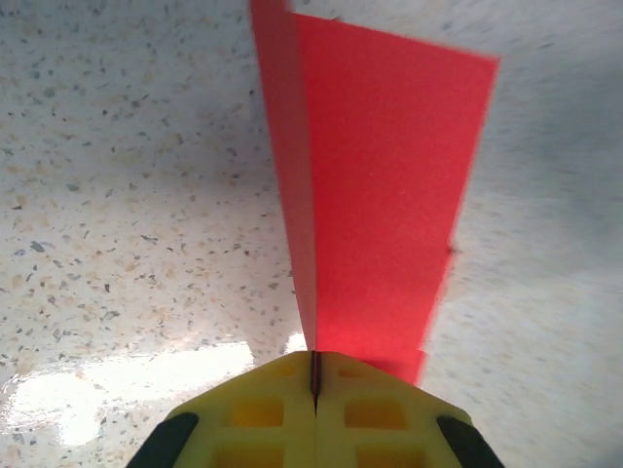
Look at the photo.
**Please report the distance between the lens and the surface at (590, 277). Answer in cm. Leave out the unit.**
27.0

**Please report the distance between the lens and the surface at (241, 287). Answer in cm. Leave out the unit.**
17.7

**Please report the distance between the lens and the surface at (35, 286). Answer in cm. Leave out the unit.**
14.7

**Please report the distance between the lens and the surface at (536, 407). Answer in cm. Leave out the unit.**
27.1

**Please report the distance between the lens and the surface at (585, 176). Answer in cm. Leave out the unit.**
25.2

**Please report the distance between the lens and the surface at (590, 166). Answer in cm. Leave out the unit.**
25.2

